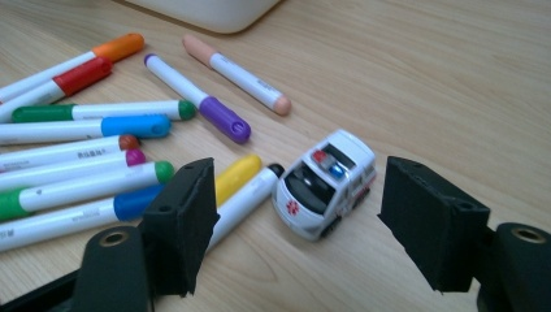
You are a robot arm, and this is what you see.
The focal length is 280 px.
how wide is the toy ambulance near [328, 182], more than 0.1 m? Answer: No
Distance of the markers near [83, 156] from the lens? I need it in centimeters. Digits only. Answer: 18.8
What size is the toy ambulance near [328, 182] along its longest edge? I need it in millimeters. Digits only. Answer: 64
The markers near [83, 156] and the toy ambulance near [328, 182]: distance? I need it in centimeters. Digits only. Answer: 16.2
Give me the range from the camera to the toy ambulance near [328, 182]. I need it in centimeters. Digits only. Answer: 15.2
